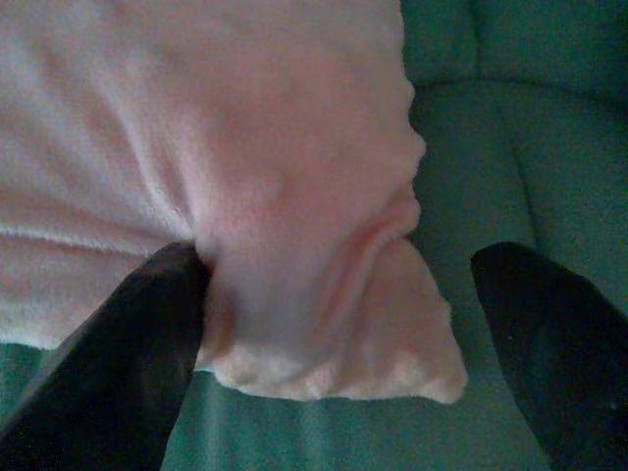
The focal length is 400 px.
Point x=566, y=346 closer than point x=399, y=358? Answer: yes
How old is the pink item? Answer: Can't tell from the photo.
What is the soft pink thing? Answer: It looks like a pillow or cushion.
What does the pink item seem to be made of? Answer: Soft, plush fabric.
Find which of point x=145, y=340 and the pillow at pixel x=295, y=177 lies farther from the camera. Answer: the pillow at pixel x=295, y=177
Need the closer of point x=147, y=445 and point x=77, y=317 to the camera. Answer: point x=147, y=445
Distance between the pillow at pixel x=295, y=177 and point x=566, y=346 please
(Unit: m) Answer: ~0.061 m
